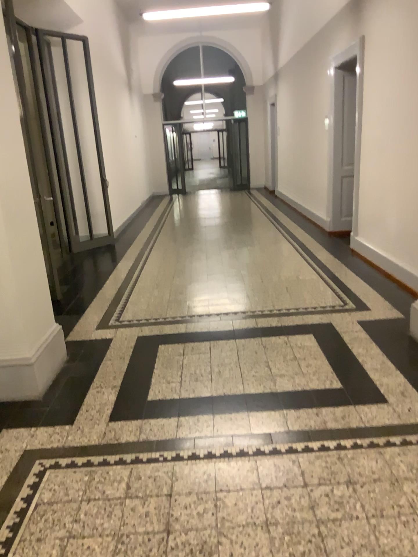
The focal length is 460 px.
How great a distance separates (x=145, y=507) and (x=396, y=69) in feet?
14.1

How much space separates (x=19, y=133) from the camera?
2936mm

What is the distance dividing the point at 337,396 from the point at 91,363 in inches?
70.3

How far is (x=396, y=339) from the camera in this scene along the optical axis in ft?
11.6

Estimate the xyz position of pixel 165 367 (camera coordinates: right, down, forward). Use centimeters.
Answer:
(-30, 68, 329)

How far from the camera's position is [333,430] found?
2.46 m

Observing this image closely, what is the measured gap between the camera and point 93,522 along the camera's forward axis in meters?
1.95

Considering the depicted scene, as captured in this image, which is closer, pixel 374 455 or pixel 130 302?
pixel 374 455

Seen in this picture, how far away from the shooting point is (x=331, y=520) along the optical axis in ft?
6.20

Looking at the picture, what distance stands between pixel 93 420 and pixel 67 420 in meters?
0.16

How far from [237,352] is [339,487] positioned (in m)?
1.50

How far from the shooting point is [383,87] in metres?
4.62

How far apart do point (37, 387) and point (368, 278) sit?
344 centimetres

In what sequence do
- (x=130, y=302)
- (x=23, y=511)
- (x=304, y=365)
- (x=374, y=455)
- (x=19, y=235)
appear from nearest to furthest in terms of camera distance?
(x=23, y=511) < (x=374, y=455) < (x=19, y=235) < (x=304, y=365) < (x=130, y=302)

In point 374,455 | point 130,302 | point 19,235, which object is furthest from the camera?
point 130,302

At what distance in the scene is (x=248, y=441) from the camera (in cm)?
241

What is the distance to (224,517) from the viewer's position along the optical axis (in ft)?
6.33

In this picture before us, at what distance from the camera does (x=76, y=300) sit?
487 centimetres

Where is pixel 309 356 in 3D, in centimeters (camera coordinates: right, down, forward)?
(73, 61, 332)

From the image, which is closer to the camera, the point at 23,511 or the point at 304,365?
the point at 23,511

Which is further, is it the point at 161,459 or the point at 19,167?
the point at 19,167

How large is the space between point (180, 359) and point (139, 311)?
1190 millimetres

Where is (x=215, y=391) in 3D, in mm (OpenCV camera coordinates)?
(48, 760, 2934)
